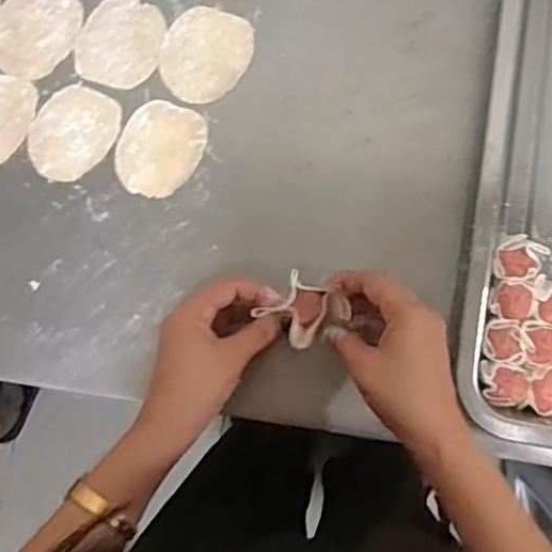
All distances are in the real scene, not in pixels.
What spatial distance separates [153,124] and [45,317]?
0.17 m

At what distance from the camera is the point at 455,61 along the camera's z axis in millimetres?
514

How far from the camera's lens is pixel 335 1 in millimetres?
526

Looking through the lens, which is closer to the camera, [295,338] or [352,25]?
[295,338]

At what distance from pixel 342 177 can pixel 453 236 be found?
3.89 inches

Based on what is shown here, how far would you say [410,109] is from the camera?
20.29 inches

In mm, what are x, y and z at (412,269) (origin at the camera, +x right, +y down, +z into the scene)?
(106, -6, 500)

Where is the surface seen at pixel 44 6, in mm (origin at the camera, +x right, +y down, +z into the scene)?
(-199, -233, 551)

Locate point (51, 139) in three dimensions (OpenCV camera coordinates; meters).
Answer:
(-0.184, -0.115, 0.544)

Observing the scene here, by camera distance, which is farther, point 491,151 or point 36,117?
point 36,117

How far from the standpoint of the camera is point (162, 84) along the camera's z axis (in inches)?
21.10

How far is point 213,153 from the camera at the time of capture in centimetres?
52.5

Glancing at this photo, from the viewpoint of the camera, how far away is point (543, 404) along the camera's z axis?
0.46 m

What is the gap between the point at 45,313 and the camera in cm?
53.6

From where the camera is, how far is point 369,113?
20.45 inches

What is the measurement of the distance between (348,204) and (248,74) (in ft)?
0.46

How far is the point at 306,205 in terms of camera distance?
51.0cm

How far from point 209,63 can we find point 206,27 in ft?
0.11

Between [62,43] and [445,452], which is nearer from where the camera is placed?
[445,452]

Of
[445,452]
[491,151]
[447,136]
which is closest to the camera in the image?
[445,452]

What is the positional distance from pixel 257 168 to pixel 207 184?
43 millimetres

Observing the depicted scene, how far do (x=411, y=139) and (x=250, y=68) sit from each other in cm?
14.7

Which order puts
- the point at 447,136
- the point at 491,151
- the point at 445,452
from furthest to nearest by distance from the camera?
the point at 447,136 → the point at 491,151 → the point at 445,452
